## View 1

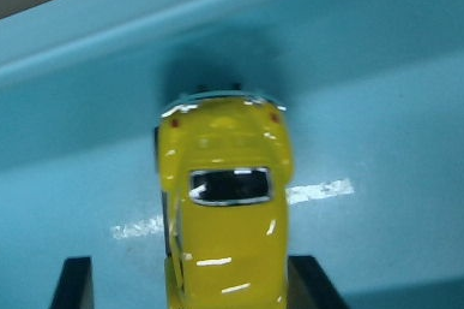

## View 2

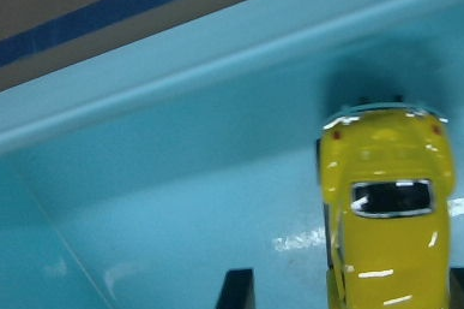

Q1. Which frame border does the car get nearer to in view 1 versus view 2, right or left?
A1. left

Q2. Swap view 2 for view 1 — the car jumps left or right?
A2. left

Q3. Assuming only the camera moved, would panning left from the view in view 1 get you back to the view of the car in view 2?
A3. yes

